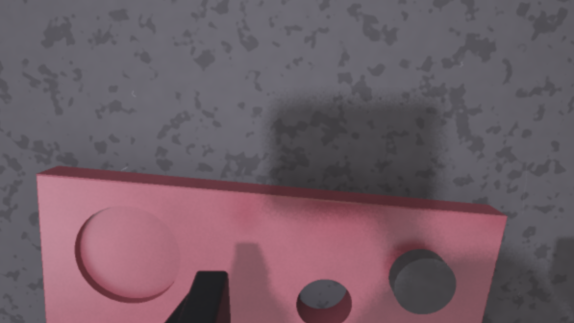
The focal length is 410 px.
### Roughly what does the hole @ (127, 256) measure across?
1.5 inches.

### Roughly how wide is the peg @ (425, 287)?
0.8 inches.

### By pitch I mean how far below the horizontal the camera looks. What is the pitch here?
79°.

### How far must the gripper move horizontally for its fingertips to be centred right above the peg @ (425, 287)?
0.6 inches.

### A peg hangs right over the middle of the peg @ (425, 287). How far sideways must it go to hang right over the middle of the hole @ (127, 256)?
4.1 inches.

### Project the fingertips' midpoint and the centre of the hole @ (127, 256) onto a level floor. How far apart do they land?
3.8 inches.

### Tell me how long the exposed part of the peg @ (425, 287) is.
0.3 inches.

